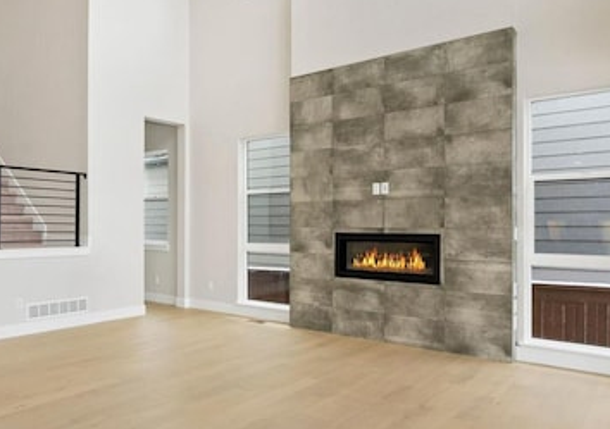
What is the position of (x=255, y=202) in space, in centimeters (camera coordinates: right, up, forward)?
(-73, 16, 701)

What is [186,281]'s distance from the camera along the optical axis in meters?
7.38

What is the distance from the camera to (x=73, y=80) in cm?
619

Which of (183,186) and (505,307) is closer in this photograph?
(505,307)

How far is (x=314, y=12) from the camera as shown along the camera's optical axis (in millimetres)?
6146

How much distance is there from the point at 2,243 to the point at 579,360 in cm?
610

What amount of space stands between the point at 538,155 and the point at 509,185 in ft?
1.47

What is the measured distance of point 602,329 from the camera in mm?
4933

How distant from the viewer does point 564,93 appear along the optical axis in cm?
497

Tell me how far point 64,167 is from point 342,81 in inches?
145

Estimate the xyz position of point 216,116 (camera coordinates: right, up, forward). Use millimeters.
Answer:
(-1326, 1408, 7213)

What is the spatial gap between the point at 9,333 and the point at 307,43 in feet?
15.6

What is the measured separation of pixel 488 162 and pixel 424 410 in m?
2.54

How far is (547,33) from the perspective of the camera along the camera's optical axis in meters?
5.05

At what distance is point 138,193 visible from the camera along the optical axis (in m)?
6.58

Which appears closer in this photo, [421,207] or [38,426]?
[38,426]

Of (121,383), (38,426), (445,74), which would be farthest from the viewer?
(445,74)

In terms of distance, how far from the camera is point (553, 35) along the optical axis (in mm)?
5020

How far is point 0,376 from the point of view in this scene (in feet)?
11.7

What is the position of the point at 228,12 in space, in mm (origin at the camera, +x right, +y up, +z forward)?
(-1142, 2848, 7198)

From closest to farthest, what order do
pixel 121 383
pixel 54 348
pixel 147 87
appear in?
pixel 121 383 < pixel 54 348 < pixel 147 87

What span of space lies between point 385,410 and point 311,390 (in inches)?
22.8

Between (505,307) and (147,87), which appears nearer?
(505,307)
